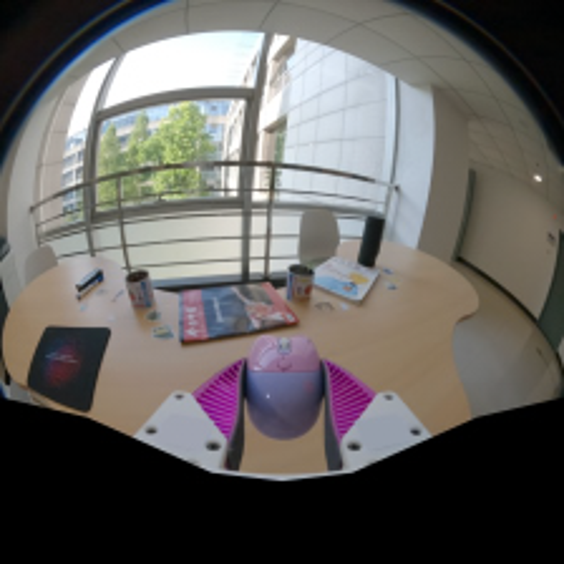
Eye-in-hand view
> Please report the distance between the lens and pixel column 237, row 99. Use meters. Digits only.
1.31
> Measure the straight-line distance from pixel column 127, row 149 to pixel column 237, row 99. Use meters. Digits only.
1.00
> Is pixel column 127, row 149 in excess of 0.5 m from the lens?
Yes
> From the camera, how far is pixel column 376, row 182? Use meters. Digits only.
2.00
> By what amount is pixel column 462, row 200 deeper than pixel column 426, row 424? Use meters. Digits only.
1.55
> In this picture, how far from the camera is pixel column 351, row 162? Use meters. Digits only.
2.40
